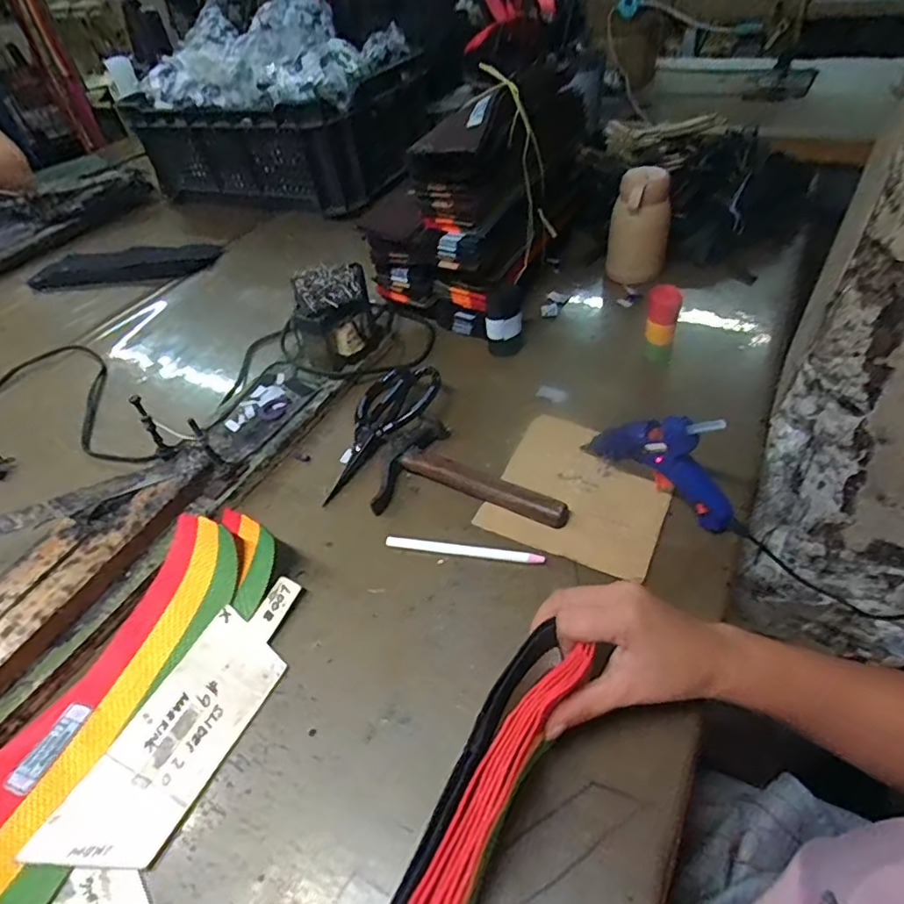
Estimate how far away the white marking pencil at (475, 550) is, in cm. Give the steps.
Edge pixels: (385, 541), (546, 560)
True size across the line of sight ~ 14.4 cm
Apparent size = sqrt((546 - 385)**2 + (560 - 541)**2) = 162 px
Focal length ~ 560 px
Distance from the camera = focal length * true size / apparent size = 560 * 14.4 / 162 = 49.8 cm
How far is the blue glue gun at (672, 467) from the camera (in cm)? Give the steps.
Edge pixels: (594, 436), (741, 534)
True size across the line of sight ~ 15.1 cm
Apparent size = sqrt((741 - 594)**2 + (534 - 436)**2) = 177 px
Distance from the camera = focal length * true size / apparent size = 560 * 15.1 / 177 = 47.8 cm
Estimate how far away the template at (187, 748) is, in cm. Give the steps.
Edge pixels: (302, 587), (71, 864)
True size across the line of sight ~ 26.6 cm
Apparent size = sqrt((302 - 71)**2 + (864 - 587)**2) = 361 px
Distance from the camera = focal length * true size / apparent size = 560 * 26.6 / 361 = 41.3 cm
